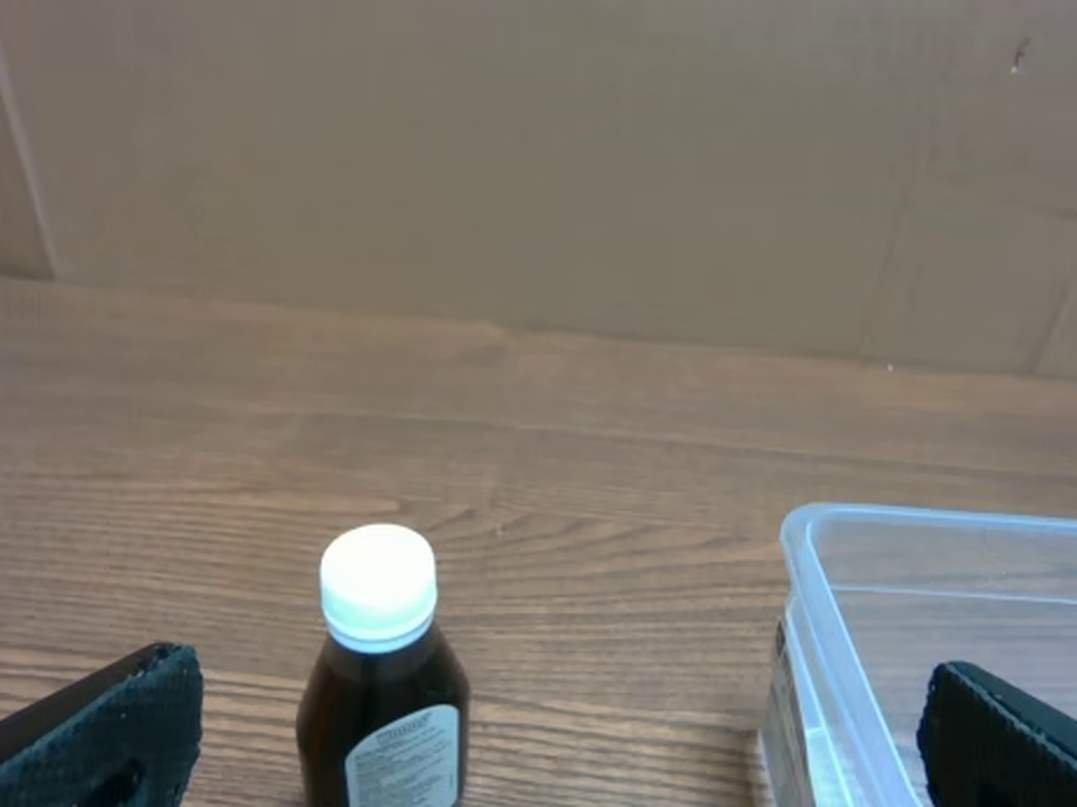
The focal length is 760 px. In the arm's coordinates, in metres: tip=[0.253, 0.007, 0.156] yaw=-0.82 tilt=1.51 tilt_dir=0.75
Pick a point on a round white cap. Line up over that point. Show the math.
Round white cap: at (378, 570)
Going straight down, the gripper lands: below the image
Gap right in the image ≈ -0.040 m
Gap up in the image ≈ 0.084 m
Image right, in the arm's axes = (cos(yaw), sin(yaw)) = (cos(-0.82), sin(-0.82)) = (0.682, -0.731)
Image up, in the arm's axes = (-sin(yaw), cos(yaw)) = (0.731, 0.682)
Move = gap right * image right + gap up * image up = -0.040 * (0.682, -0.731) + 0.084 * (0.731, 0.682) = (0.034, 0.087) m
Target = tip + move = (0.253, 0.007) + (0.034, 0.087) = (0.287, 0.094) m
Length of the move = sqrt(0.034^2 + 0.087^2) = 0.093 m
Lined up to begin with (within 0.02 m)? 0.093 >= 0.02, so no
